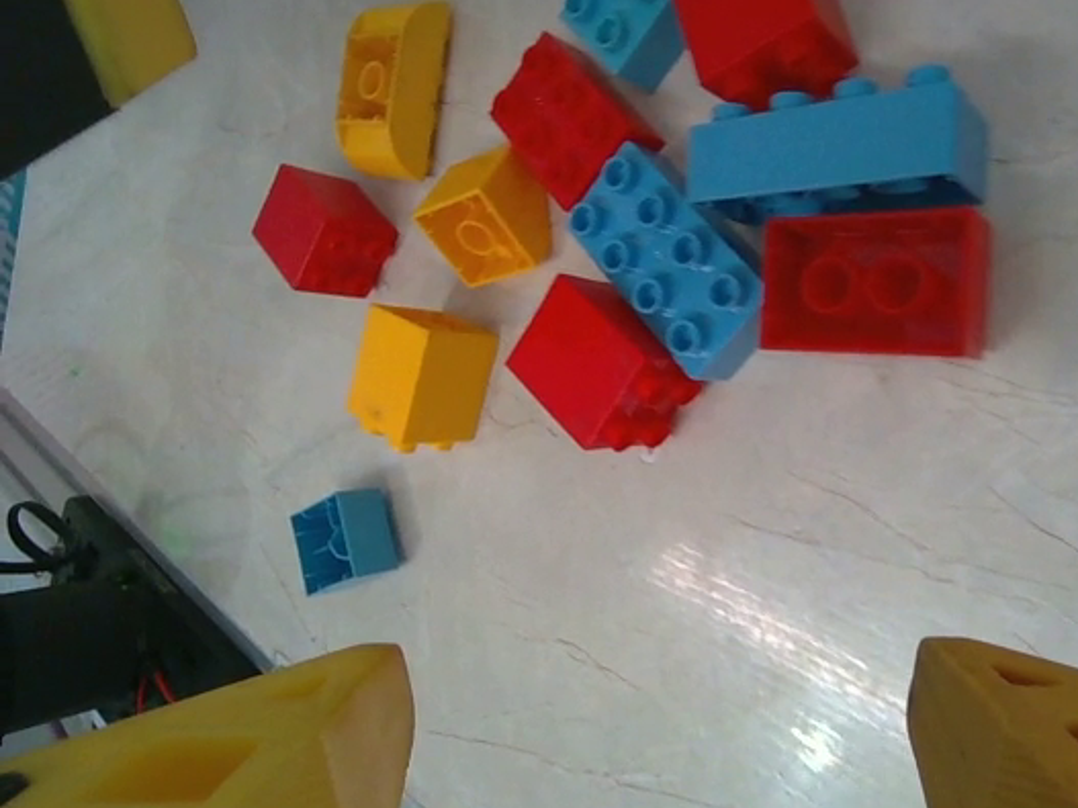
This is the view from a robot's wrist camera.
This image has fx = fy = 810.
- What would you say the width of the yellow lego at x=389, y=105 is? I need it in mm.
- 37 millimetres
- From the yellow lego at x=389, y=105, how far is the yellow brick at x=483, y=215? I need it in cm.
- 6 centimetres
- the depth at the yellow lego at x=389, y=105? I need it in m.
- 0.28 metres
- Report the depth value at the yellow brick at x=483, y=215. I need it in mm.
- 252 millimetres
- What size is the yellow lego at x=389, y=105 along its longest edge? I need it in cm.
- 6 centimetres
